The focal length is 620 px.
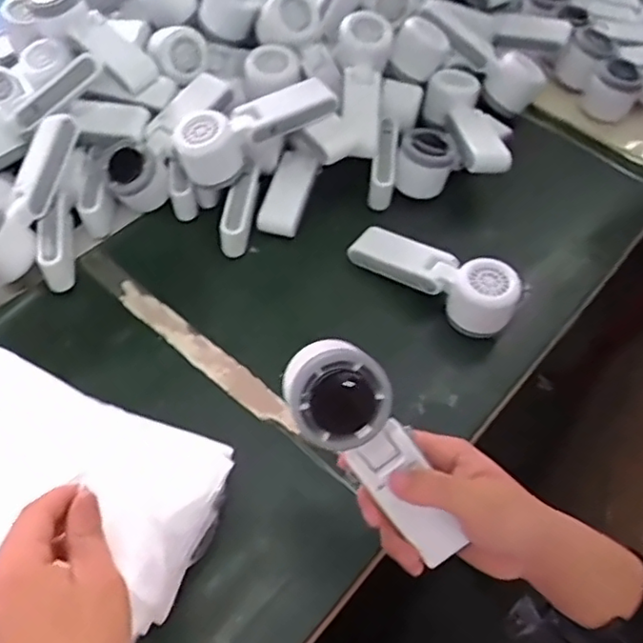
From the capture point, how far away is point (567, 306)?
63.5 cm

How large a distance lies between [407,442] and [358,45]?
486 millimetres

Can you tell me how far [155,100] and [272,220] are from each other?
0.578 ft

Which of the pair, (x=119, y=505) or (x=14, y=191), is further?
(x=14, y=191)

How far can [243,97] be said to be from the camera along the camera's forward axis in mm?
690

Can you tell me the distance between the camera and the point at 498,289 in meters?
0.565

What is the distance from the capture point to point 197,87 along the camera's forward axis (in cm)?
66.2

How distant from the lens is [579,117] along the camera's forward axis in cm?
80.0

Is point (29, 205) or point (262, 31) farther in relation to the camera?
point (262, 31)

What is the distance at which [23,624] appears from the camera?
0.292 m

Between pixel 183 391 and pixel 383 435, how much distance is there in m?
0.240

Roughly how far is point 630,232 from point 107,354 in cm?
61.8

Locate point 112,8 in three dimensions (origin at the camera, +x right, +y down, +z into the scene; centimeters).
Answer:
(-25.4, -38.0, 76.7)

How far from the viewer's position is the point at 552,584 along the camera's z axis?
404 mm

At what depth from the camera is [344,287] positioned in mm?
642

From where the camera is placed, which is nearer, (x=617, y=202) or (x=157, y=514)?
(x=157, y=514)

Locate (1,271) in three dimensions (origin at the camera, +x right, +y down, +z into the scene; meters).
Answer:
(-0.301, -0.047, 0.573)

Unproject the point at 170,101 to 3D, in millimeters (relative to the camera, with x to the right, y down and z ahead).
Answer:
(-161, -233, 666)

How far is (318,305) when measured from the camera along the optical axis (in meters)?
0.649

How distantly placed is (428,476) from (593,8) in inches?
31.02

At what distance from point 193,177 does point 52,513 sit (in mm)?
378

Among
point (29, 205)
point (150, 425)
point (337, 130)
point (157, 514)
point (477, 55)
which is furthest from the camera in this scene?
point (477, 55)

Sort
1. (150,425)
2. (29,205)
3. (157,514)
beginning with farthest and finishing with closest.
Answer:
(29,205)
(150,425)
(157,514)
